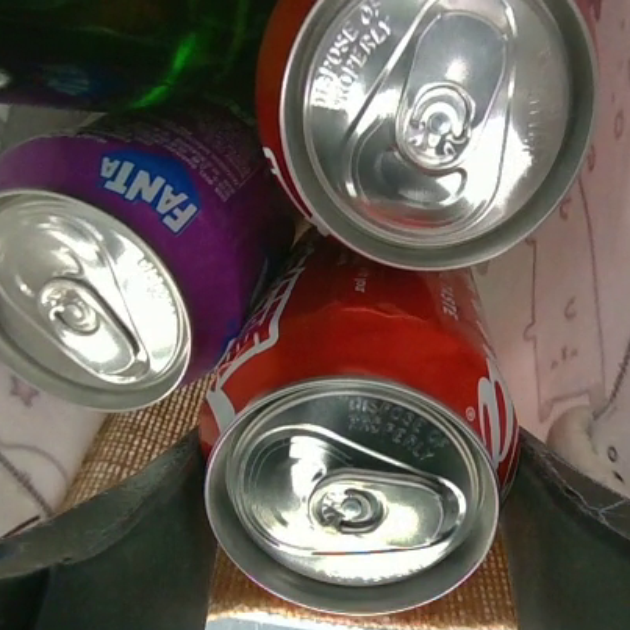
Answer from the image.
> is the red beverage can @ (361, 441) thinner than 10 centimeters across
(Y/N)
Y
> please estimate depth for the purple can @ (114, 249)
11.9 centimeters
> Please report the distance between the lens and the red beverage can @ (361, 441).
10.9 centimeters
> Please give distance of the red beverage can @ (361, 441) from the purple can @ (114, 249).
6.2 centimeters
